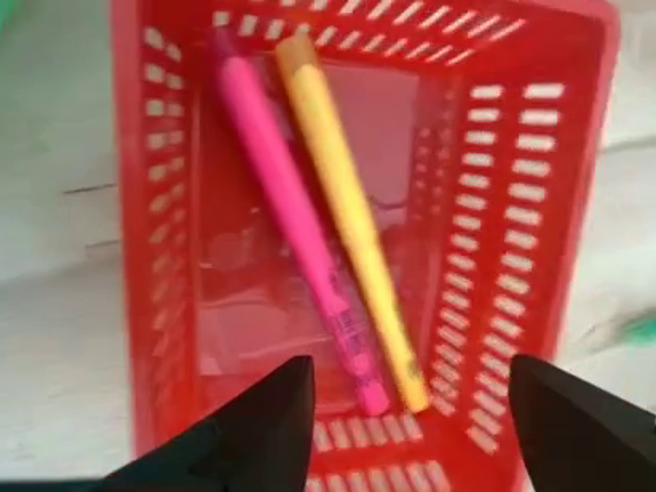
Q: Which side of the gripper, left or right, faces away from the pink marker near (246, 101) in the camera image?
(A) left
(B) right
A: (B) right
Q: If a marble started at the red basket near (470, 80) and rolled straight toward the right edge of the photo, would it cross the photo's centre line?
(A) yes
(B) no
A: (B) no
Q: In the camera view, is neither 'the gripper is left of the pink marker near (246, 101)' nor 'the pink marker near (246, 101) is right of the gripper' false?
(A) no
(B) yes
A: (A) no
Q: Which direction, left or right, would you tug the red basket near (470, 80) to get it nearer the middle of the image?
(A) right
(B) left
A: (B) left
